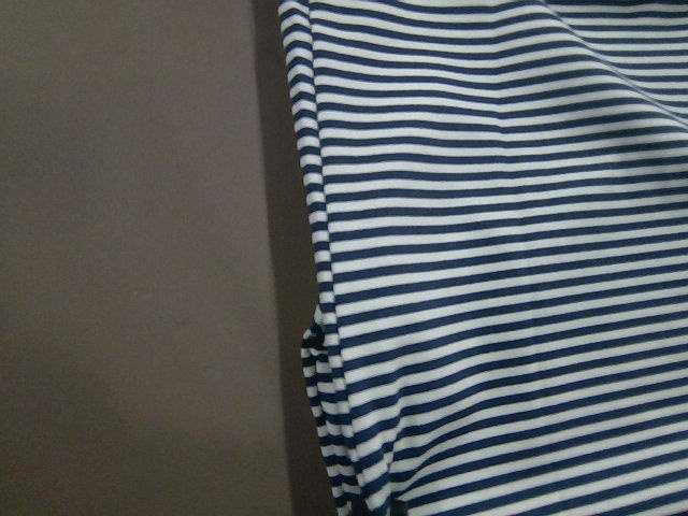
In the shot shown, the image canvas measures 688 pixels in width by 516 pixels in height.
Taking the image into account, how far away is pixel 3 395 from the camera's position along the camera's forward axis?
155 mm

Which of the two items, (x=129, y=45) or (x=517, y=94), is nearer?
(x=129, y=45)

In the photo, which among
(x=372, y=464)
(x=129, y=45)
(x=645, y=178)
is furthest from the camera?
(x=645, y=178)

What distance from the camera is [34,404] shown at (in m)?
0.156

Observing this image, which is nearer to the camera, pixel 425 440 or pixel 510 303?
pixel 425 440

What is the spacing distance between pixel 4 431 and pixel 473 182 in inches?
7.06

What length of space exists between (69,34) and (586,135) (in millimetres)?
202

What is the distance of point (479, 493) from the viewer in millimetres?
167

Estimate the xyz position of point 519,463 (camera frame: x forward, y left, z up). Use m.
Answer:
(0.172, -0.060, -0.070)

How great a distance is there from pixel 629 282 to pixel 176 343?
0.559 ft

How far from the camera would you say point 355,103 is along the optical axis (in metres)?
0.188

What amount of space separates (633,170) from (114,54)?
0.677ft

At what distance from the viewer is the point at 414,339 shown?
167 millimetres

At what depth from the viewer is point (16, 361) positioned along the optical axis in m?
0.157

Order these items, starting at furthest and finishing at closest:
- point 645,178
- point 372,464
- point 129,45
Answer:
point 645,178 → point 129,45 → point 372,464

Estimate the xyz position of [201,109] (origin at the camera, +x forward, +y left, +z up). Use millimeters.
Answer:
(183, 52, 56)

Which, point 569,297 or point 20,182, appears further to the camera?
point 569,297

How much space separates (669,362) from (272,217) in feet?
0.521

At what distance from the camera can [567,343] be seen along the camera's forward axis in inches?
7.27

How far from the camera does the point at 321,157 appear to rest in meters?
0.176

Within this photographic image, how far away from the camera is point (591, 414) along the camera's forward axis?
181 mm

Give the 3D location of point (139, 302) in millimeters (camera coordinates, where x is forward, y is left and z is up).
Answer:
(167, 69, -14)

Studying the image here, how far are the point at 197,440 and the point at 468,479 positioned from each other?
9.0cm
